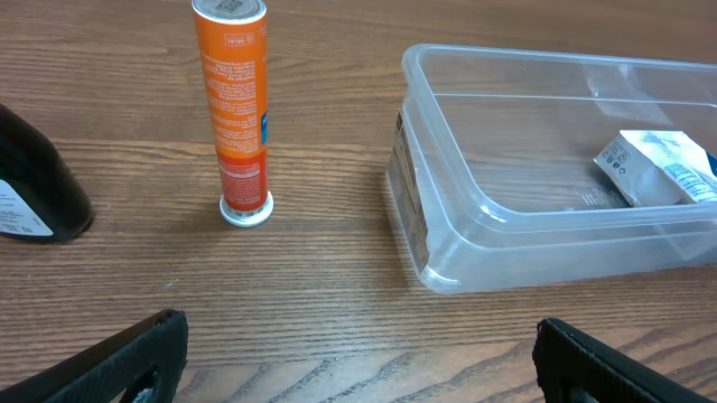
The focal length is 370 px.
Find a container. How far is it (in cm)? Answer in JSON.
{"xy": [517, 218], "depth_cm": 15.6}
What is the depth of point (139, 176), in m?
0.243
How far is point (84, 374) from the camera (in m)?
0.062
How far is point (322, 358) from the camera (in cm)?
19.6
